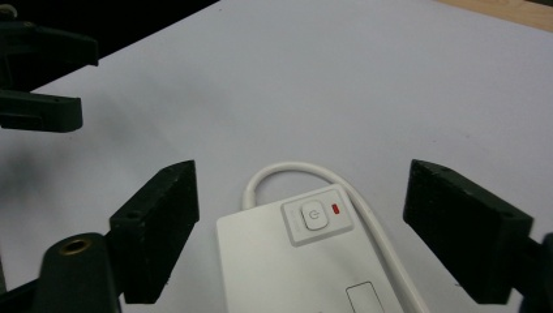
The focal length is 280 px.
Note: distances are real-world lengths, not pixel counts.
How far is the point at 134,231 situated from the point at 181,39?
0.353m

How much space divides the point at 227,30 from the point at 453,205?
0.348 m

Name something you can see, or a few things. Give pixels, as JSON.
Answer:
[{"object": "stiff white cord", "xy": [288, 166]}]

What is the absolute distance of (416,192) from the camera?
0.096 m

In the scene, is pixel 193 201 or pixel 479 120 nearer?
pixel 193 201

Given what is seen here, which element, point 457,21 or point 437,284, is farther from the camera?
point 457,21

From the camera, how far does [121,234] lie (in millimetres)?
62

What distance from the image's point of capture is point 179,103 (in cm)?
28.6

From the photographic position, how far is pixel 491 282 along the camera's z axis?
0.069 metres

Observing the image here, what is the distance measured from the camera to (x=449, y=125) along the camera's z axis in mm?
227

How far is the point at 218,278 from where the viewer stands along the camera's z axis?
0.179 meters

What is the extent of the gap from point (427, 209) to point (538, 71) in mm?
262

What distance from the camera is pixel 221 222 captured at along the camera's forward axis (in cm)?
17.7

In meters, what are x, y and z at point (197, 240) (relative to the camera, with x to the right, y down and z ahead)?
(-0.054, 0.058, 0.196)

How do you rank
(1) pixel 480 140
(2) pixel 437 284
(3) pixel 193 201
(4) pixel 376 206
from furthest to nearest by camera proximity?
(1) pixel 480 140, (4) pixel 376 206, (2) pixel 437 284, (3) pixel 193 201

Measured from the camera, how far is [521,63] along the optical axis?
25.9 cm

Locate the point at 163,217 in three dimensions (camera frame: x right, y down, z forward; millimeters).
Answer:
(-29, 15, 73)

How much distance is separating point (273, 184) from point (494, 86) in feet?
0.700
